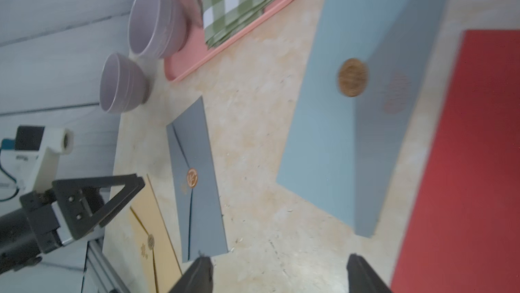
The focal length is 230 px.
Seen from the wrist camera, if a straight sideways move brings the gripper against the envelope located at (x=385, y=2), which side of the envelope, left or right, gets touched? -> left
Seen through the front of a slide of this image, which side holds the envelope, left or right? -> right
